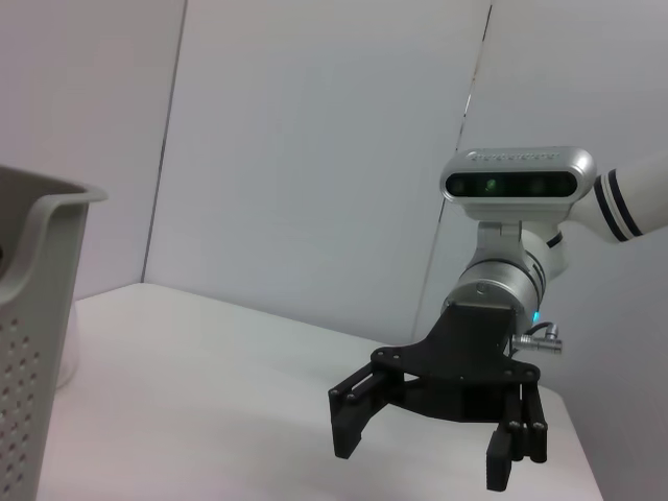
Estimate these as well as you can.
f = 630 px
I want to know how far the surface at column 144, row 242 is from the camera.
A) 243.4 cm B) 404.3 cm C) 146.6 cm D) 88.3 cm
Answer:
D
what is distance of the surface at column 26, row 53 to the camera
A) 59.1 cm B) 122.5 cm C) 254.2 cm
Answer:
A
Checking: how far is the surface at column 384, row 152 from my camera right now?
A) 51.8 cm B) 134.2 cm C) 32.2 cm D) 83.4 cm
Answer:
D
